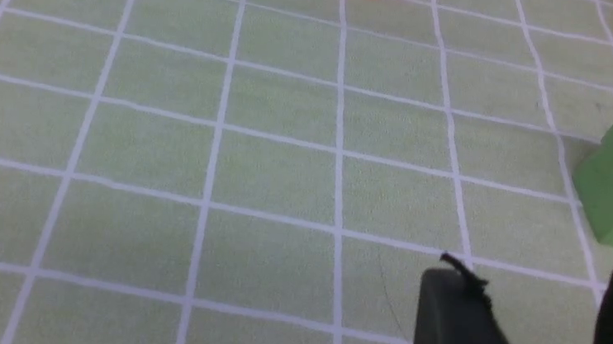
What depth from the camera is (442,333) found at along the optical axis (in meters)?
0.10

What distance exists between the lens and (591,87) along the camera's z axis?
0.38m

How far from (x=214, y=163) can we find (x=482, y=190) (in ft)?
0.36

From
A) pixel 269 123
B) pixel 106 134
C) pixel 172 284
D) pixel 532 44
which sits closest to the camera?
pixel 172 284

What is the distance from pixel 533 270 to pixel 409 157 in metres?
0.06

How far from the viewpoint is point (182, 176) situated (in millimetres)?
272

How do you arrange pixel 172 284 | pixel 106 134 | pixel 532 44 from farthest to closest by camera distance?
pixel 532 44, pixel 106 134, pixel 172 284

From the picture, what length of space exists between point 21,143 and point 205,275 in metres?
0.08

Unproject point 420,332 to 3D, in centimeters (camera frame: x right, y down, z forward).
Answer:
(1.7, 2.4, 11.6)

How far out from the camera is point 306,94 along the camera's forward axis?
1.043 feet

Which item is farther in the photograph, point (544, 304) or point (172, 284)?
point (544, 304)

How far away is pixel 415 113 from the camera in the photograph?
0.33 metres

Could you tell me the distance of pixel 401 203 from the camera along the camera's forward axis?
294mm

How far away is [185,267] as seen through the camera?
248 mm

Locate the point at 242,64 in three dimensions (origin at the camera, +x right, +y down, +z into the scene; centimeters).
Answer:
(-2.8, -4.6, 31.9)

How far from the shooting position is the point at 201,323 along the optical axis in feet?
0.78

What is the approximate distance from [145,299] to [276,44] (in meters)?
0.14

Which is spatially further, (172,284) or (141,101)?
(141,101)

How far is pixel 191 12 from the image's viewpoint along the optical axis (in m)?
0.33

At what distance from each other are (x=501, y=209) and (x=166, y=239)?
137mm

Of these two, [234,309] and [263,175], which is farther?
[263,175]

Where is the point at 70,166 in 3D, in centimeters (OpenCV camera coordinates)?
(-8.4, -0.2, 26.0)

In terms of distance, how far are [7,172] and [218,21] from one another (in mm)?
124
